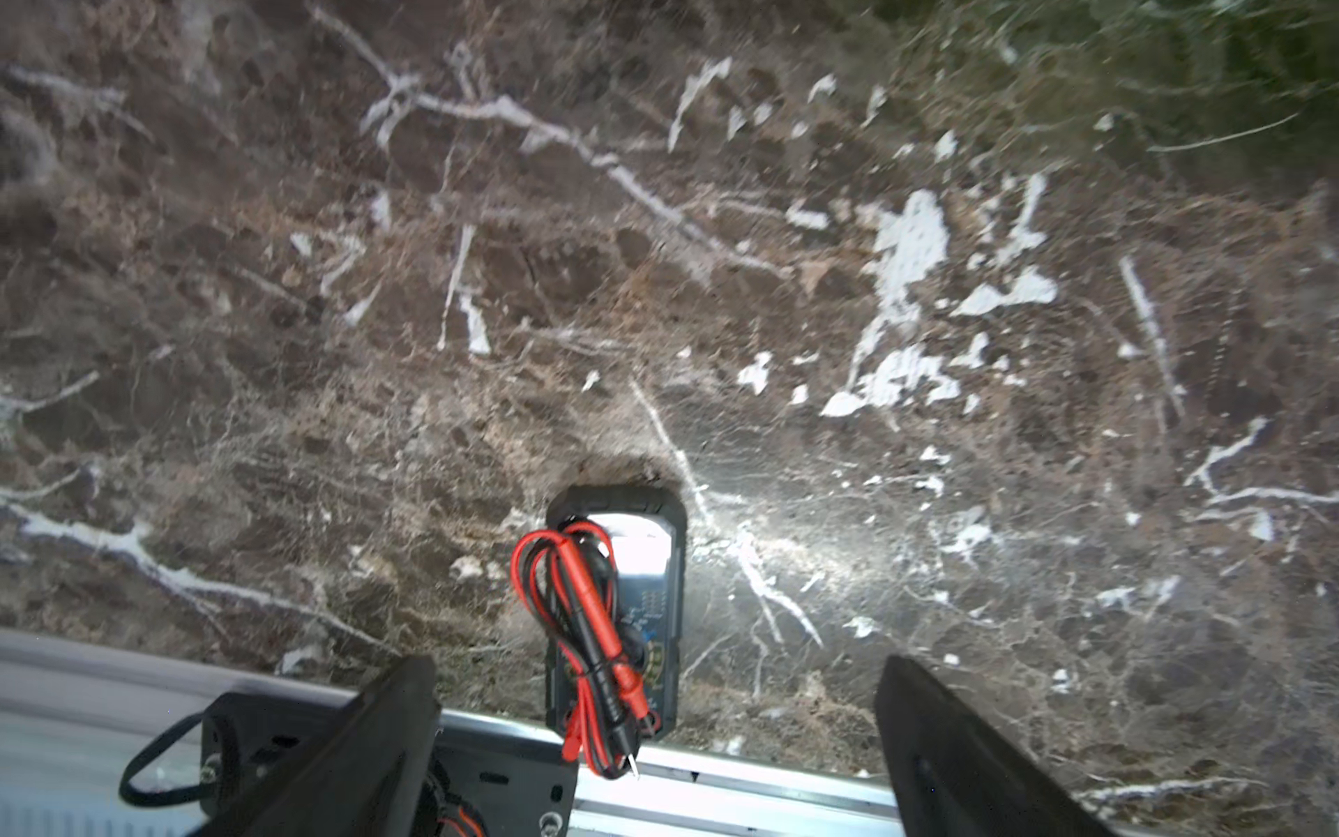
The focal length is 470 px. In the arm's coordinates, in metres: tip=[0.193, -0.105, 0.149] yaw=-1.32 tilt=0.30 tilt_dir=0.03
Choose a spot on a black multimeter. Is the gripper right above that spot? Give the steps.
Black multimeter: pixel (644, 518)
Spot straight below the gripper: (635, 472)
Error right in the image ≈ 0.003 m
Error up in the image ≈ -0.011 m
Image right, in the arm's axes = (cos(yaw), sin(yaw)) = (cos(-1.32), sin(-1.32)) = (0.248, -0.969)
Image up, in the arm's axes = (-sin(yaw), cos(yaw)) = (0.969, 0.248)
Move = error right · image right + error up · image up = 0.003 · (0.248, -0.969) + (-0.011) · (0.969, 0.248) = (-0.010, -0.006) m
Goal = tip + move = (0.193, -0.105) + (-0.010, -0.006) = (0.183, -0.111) m
Length of the move = √((-0.010)² + (-0.006)²) = 0.012 m
Lined up (within 0.02 m)? 0.012 < 0.02, so yes
